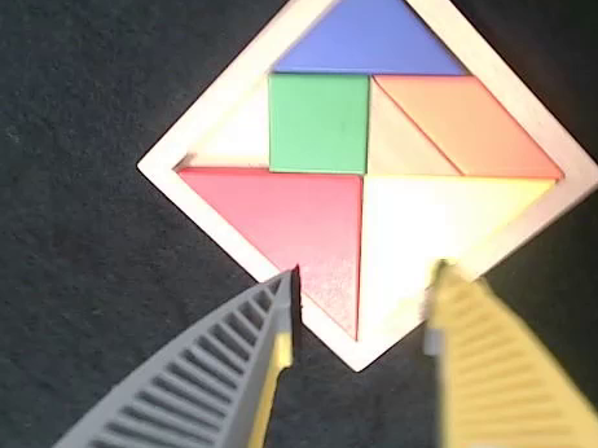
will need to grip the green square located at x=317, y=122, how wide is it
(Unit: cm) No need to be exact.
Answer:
4 cm wide.
